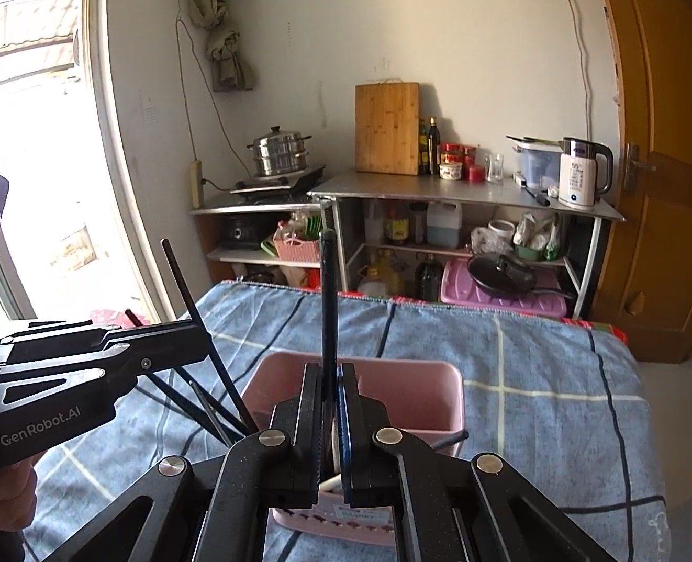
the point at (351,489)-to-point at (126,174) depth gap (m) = 1.018
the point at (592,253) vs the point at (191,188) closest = point at (592,253)
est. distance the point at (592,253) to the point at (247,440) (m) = 1.270
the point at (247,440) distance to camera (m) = 0.074
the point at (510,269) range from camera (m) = 1.179
